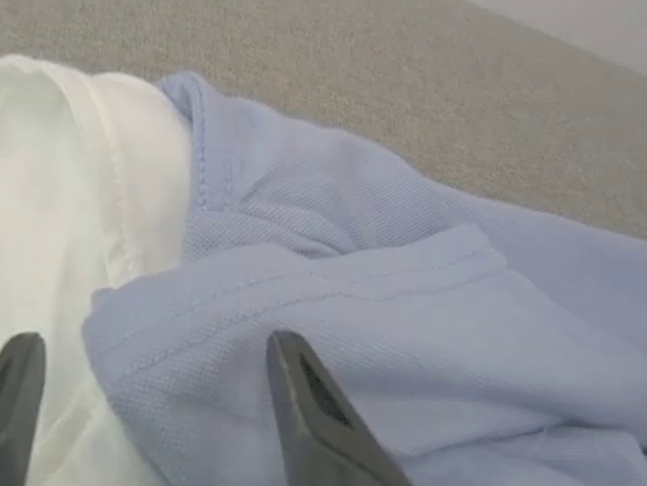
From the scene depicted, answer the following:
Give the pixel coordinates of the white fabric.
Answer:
(29, 211)

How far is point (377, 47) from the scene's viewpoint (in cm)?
30.8

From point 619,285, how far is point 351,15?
0.18 m

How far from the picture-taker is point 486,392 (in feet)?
0.55

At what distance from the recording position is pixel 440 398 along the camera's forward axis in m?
0.16

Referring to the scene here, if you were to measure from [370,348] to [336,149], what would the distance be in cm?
7.9

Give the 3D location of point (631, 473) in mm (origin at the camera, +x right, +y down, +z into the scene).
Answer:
(86, 66, 187)

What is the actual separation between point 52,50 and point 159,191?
102 mm

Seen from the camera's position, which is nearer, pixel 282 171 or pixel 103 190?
pixel 103 190

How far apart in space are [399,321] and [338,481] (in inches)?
3.26

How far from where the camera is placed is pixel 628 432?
19.8 centimetres

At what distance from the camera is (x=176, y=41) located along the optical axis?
0.795ft

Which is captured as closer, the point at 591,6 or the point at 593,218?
the point at 593,218

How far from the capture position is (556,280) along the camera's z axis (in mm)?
240

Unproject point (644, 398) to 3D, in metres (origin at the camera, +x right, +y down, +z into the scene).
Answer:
(0.095, 0.047, 0.199)

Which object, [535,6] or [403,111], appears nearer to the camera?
[403,111]

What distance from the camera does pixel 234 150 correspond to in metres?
0.17

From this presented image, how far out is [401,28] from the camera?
33.1 cm
